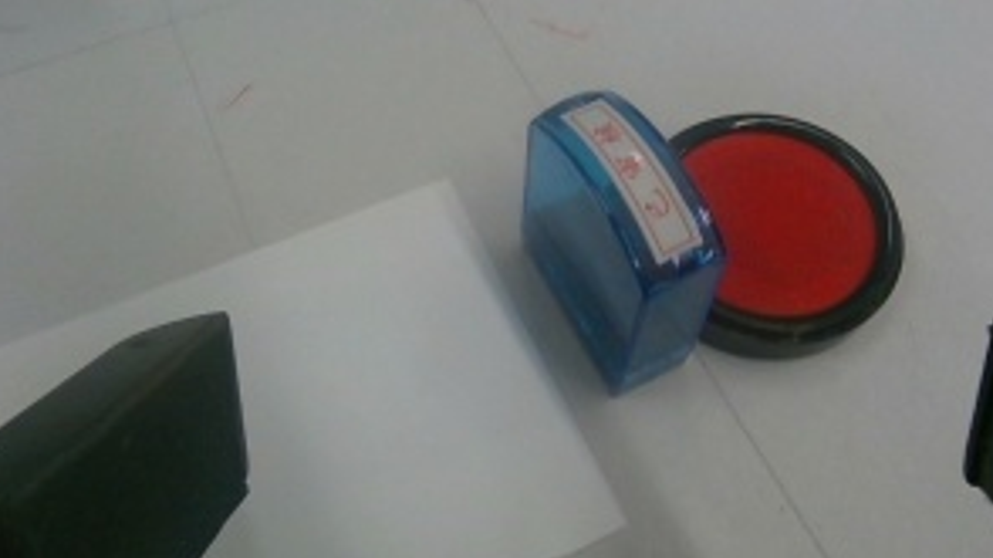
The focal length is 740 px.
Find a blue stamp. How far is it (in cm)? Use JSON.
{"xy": [626, 238], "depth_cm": 13.6}
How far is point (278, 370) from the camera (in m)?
0.18
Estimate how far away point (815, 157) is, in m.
0.20
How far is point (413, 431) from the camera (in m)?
0.17
